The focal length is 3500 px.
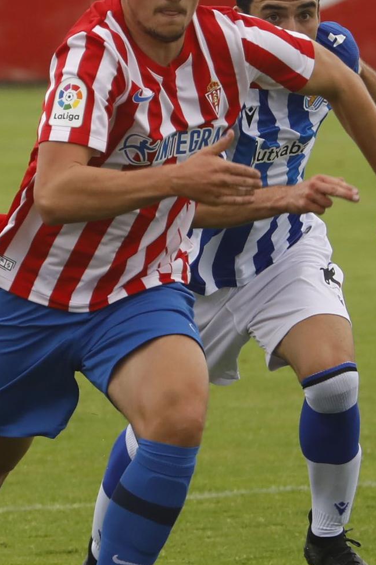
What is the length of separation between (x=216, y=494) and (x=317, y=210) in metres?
5.32

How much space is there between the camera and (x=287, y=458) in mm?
14308

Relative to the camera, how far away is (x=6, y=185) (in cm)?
3671

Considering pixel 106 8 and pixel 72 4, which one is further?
pixel 72 4

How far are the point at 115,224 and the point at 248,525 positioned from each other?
12.3 ft

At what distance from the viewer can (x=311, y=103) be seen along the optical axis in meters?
10.7

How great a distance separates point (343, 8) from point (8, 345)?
5546 cm

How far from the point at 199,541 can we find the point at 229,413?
192 inches

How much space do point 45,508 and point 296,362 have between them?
8.81 ft

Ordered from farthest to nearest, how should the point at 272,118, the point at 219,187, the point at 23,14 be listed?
1. the point at 23,14
2. the point at 272,118
3. the point at 219,187

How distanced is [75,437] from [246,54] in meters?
6.90

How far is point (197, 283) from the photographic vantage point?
10.7m

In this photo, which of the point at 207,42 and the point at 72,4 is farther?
the point at 72,4

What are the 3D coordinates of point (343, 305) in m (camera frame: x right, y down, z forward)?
(0.48, 0.07, 10.67)

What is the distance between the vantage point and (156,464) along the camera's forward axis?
26.3 ft

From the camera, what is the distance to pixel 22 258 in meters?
8.49

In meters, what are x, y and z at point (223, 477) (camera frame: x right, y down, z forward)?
(0.14, 0.76, 13.59)

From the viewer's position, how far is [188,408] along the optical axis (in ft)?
26.0

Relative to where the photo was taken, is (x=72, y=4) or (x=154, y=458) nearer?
(x=154, y=458)

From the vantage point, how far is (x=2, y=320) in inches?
334

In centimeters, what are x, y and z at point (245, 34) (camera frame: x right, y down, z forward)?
(14, -62, 876)

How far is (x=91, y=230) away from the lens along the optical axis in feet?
27.4

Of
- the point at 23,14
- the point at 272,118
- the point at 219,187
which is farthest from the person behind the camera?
the point at 23,14
